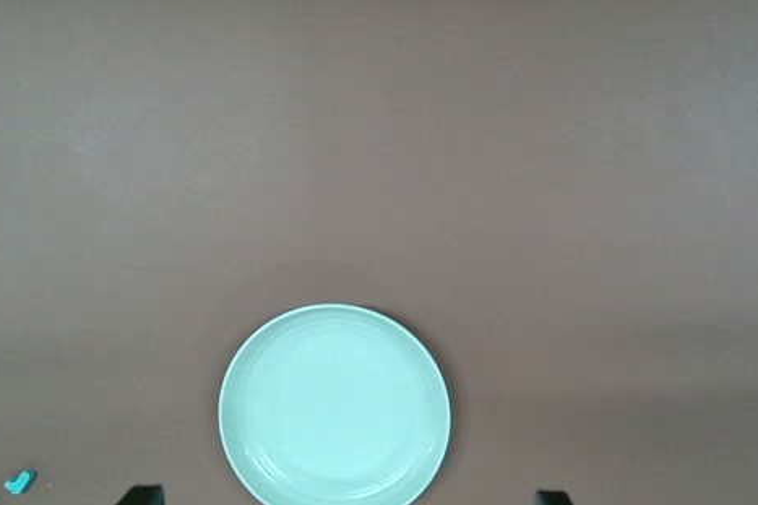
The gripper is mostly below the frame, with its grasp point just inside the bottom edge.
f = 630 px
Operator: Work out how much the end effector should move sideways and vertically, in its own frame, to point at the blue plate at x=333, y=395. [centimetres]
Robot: Left by 4.1 cm; down by 9.1 cm
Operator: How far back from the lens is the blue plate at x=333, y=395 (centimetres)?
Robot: ~55.5 cm
